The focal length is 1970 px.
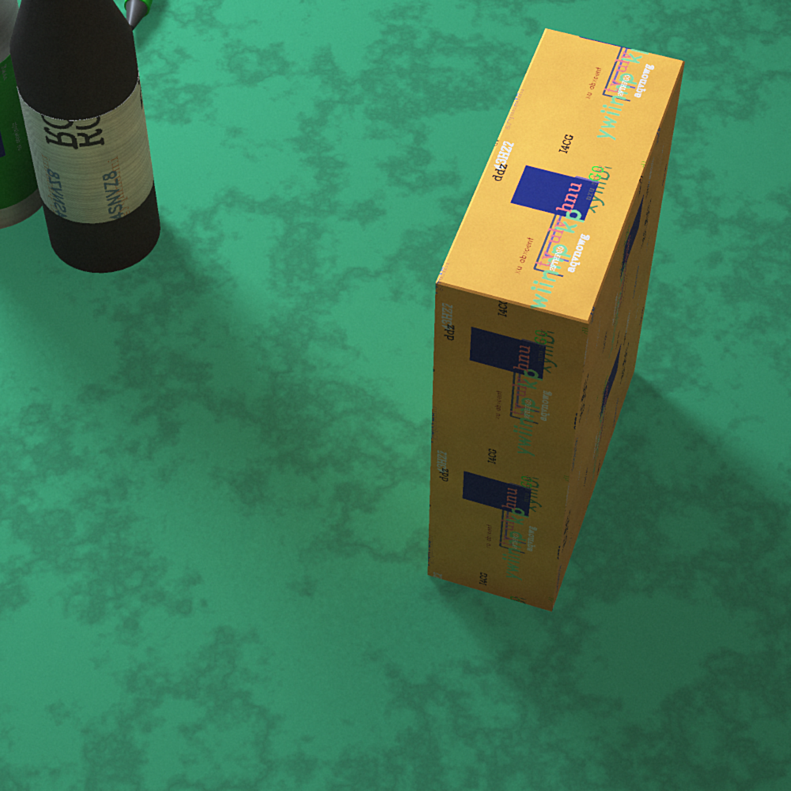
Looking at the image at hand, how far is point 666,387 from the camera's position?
1.004 meters

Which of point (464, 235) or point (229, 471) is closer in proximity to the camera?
point (464, 235)

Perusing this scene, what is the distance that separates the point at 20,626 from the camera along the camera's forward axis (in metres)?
0.921

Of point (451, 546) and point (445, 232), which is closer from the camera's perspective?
point (451, 546)

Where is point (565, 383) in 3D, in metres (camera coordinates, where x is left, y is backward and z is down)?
(-0.068, -0.785, -0.005)

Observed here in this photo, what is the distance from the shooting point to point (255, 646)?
0.914 meters

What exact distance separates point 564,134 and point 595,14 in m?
0.381

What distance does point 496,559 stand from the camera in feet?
2.970

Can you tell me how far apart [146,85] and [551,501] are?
0.416m

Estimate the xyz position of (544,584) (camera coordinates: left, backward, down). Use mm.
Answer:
(-69, -908, 87)

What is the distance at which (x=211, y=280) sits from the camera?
1046mm

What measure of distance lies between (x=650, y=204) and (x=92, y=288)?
0.329m

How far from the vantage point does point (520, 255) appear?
770 millimetres

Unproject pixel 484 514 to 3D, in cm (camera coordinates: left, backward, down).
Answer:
(-4.0, -87.9, 5.3)

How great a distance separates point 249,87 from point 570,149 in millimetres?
371

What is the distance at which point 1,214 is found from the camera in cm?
105.9

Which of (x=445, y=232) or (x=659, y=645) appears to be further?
(x=445, y=232)

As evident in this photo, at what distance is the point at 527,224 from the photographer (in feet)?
2.559

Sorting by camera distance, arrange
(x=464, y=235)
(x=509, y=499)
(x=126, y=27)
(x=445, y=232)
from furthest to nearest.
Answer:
(x=445, y=232), (x=126, y=27), (x=509, y=499), (x=464, y=235)

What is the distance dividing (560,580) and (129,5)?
45.5 centimetres

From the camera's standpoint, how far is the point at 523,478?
84.7 cm

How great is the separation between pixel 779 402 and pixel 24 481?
0.380 metres

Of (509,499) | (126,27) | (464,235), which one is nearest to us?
(464,235)
